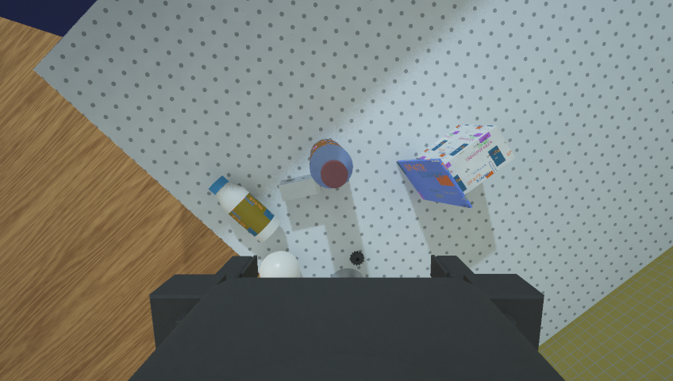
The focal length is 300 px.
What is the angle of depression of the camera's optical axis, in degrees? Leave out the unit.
76
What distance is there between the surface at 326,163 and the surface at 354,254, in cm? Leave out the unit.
25.4
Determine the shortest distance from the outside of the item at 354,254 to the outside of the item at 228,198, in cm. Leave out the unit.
14.0
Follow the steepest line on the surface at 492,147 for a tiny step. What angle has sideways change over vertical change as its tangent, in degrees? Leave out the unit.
90
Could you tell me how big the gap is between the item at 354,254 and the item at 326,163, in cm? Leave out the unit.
15.1
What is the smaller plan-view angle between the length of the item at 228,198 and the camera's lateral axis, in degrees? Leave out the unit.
46
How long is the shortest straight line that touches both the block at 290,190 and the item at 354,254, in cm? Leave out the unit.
13.2
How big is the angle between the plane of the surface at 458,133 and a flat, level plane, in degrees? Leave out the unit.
90
